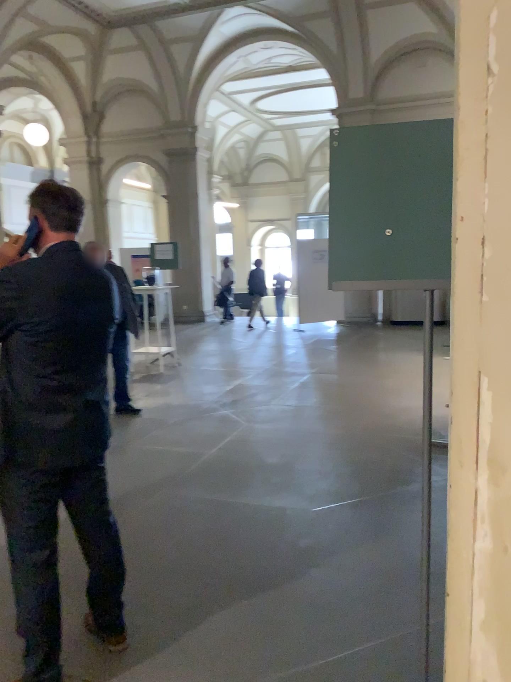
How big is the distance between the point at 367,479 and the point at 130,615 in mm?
1895

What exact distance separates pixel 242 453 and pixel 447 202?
337 cm

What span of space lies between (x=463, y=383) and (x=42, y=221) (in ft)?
5.35

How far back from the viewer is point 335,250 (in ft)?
4.64

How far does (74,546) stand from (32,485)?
50.1 inches

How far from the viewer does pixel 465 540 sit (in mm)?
707

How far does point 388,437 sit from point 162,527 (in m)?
2.18

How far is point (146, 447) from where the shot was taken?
4574 millimetres

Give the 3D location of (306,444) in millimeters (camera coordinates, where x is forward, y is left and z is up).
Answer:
(4570, -399, -853)

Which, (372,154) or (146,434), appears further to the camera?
(146,434)

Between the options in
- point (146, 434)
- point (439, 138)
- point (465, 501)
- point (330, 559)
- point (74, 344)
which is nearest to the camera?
point (465, 501)

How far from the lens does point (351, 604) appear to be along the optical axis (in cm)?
245

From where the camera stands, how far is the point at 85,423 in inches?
76.9

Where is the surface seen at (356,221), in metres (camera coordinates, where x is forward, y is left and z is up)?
(1.41, -0.25, 0.29)

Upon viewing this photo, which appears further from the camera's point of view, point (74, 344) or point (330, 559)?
point (330, 559)

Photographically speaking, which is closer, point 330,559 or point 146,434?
point 330,559

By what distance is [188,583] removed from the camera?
265cm

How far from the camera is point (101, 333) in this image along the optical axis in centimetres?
194

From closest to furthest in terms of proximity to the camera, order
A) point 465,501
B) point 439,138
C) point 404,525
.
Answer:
point 465,501
point 439,138
point 404,525

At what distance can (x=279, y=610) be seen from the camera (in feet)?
8.00

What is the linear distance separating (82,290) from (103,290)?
0.25ft

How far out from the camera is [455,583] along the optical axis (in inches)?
28.3

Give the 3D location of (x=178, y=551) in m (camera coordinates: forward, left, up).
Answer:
(2.94, 0.41, -1.10)
